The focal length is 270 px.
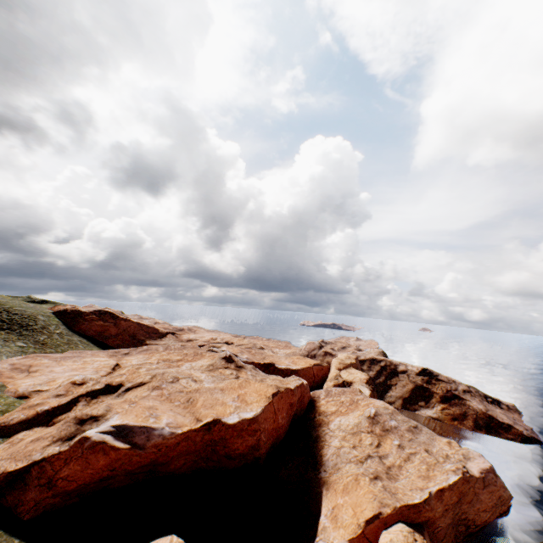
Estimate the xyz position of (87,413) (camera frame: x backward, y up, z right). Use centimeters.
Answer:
(-2488, -1302, -1683)

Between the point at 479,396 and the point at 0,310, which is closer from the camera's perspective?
the point at 0,310

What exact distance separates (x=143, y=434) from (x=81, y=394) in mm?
11906

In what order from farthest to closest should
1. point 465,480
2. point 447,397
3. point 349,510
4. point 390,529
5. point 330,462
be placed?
point 447,397
point 330,462
point 465,480
point 349,510
point 390,529

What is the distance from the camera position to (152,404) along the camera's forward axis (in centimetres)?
2883

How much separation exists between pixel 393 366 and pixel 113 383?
62941 mm

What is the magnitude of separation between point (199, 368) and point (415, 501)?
1397 inches

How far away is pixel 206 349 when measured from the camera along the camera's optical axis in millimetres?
62062

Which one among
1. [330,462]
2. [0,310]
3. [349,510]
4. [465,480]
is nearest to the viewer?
[349,510]

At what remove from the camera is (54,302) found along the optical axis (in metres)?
75.1

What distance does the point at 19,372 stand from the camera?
117 ft

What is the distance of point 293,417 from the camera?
147ft

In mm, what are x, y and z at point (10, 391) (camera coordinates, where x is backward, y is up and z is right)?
(-30922, -13673, -29714)

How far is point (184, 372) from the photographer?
45.1 meters

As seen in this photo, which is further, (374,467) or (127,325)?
(127,325)

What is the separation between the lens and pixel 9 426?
84.0 feet

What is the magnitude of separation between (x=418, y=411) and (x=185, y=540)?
58.2 m

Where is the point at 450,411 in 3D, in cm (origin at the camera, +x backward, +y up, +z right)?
(-5862, -3014, 3856)

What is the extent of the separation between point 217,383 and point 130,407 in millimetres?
13850

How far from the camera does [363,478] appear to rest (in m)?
28.8

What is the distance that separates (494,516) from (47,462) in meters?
42.8

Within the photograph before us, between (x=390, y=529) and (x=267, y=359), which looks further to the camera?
(x=267, y=359)

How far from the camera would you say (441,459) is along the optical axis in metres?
31.2
